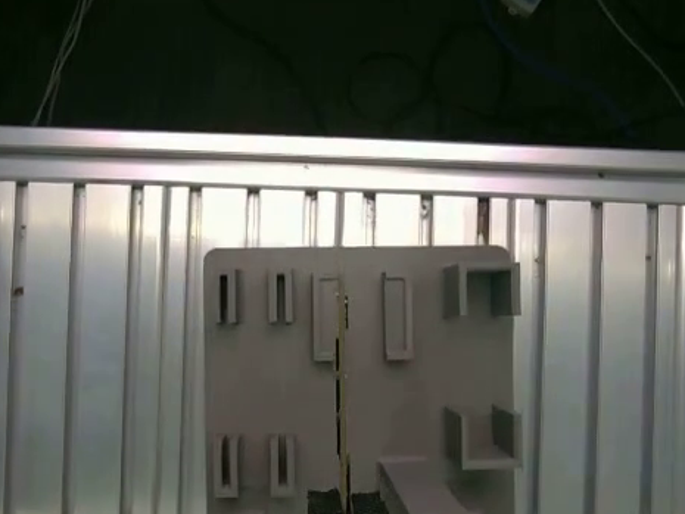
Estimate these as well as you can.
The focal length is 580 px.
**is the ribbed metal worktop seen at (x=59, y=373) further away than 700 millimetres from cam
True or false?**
false

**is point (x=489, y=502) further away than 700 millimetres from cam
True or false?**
false

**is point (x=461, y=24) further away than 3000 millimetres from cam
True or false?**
false

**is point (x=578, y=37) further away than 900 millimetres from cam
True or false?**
true

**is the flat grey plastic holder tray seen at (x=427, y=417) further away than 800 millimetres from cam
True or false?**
false

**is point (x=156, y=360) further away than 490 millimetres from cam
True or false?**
false

